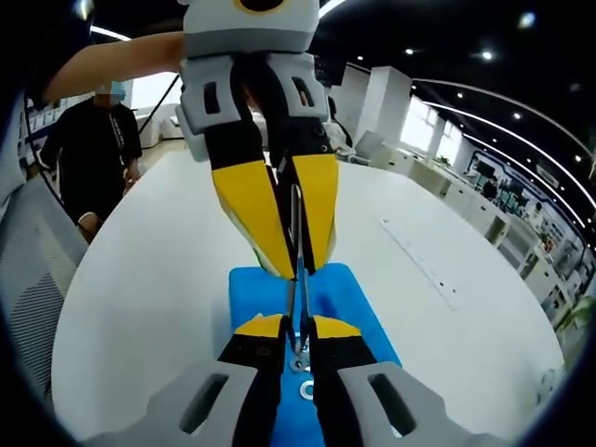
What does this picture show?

Two grippers with yellow and black fingers meet around a thin metal tool over a blue tray with small metal rings, on a white table in a bright office.

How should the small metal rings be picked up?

Grip each ring gently by its outer edge with a fine tip, so it doesn't slip away.

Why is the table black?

The table isn't black; its top is white.

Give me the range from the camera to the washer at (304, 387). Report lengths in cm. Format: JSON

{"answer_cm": 13.1}

